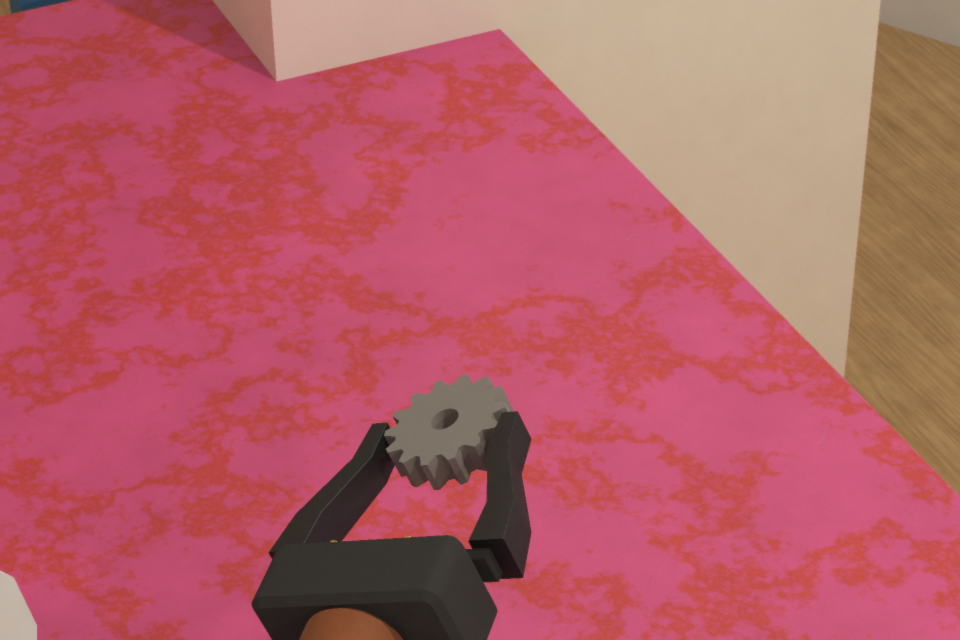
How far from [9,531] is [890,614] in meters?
0.433

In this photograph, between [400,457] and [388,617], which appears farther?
[400,457]

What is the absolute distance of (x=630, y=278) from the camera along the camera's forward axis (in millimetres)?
1337

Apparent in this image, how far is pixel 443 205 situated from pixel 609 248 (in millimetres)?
108

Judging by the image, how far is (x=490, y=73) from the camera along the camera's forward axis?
1.530 metres

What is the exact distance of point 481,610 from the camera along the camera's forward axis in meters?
0.913

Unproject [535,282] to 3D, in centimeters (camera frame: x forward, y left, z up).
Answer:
(133.5, -3.2, 2.1)

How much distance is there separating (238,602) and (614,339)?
0.927 feet

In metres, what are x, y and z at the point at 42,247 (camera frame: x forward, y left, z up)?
(1.371, 0.256, 0.042)

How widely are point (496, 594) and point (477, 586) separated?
0.697ft

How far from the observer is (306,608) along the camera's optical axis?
909mm

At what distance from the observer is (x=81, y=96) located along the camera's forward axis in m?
1.513

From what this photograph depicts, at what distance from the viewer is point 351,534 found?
3.805 ft

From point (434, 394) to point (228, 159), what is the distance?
479mm

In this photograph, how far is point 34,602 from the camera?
112.3 centimetres

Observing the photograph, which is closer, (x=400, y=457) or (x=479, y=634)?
(x=479, y=634)

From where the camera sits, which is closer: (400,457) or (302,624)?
(302,624)

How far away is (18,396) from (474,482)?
0.840 ft

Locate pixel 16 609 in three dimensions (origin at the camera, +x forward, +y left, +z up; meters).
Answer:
(0.678, 0.134, -0.084)

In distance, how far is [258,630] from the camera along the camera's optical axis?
1.105 meters

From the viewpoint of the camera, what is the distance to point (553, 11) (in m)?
1.590
